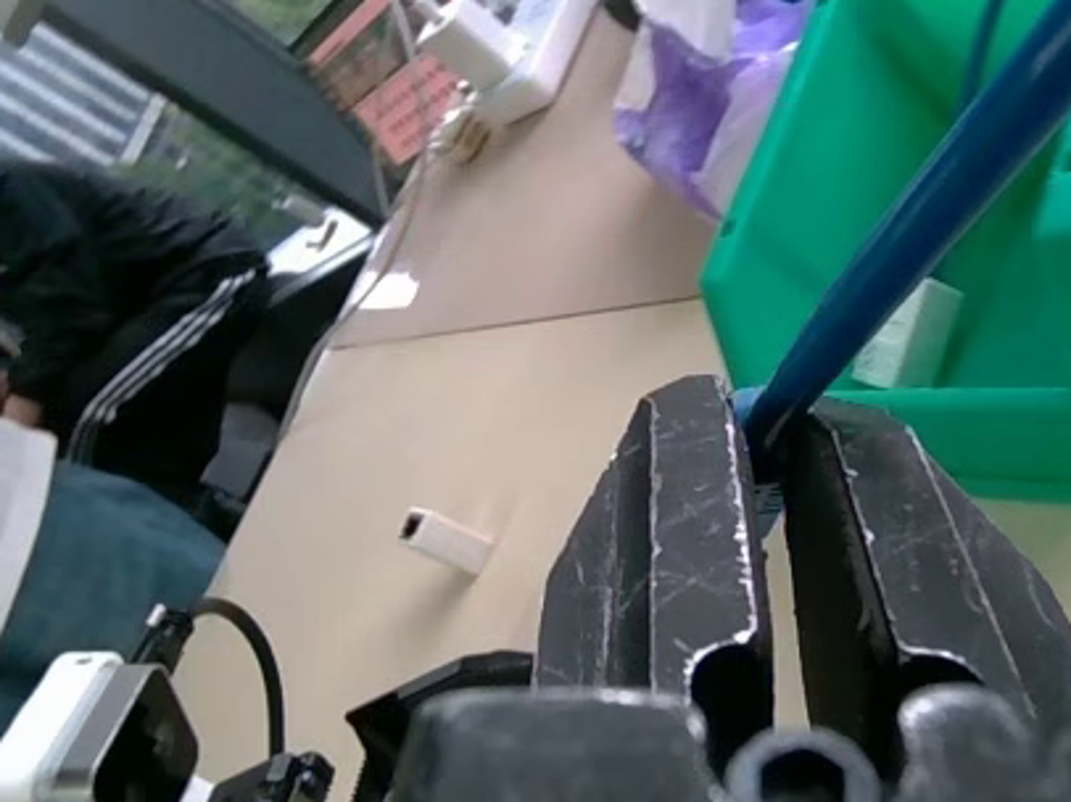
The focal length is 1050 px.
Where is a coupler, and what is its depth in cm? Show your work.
Pixel: (444, 536)
Opposite edges: (405, 519), (486, 558)
Size in pixels = sqrt((486 - 405)^2 + (558 - 519)^2) = 90 px
Physical size: about 3.8 cm
Distance = focal length * physical size / size in pixels = 1050 * 3.8 / 90 = 44.3 cm
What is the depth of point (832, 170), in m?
0.314
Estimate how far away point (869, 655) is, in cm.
6.6
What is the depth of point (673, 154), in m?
0.411
